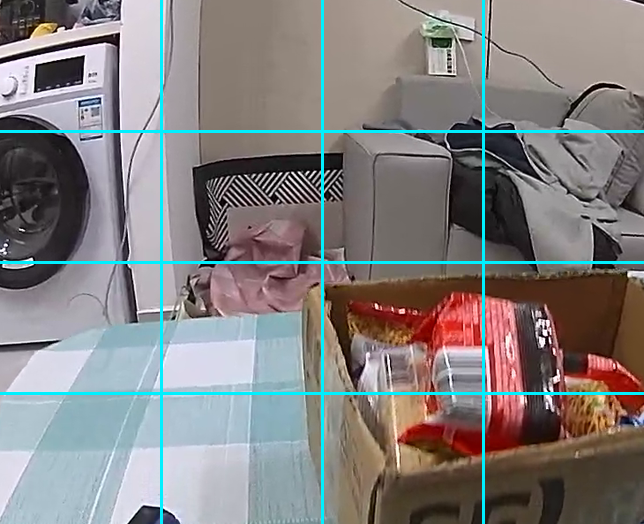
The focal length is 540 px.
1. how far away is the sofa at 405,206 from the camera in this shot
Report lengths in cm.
144 cm
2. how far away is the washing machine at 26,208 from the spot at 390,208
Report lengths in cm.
129 cm
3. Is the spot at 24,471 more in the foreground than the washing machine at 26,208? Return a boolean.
True
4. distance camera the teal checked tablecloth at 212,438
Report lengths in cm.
40 cm
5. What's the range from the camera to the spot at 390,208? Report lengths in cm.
144 cm
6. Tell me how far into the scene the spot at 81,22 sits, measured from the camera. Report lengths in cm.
167 cm
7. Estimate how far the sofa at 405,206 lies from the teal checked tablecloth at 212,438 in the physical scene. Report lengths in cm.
112 cm
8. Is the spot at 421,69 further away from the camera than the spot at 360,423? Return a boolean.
True
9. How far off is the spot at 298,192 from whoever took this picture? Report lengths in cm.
246 cm
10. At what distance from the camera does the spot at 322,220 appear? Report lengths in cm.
249 cm
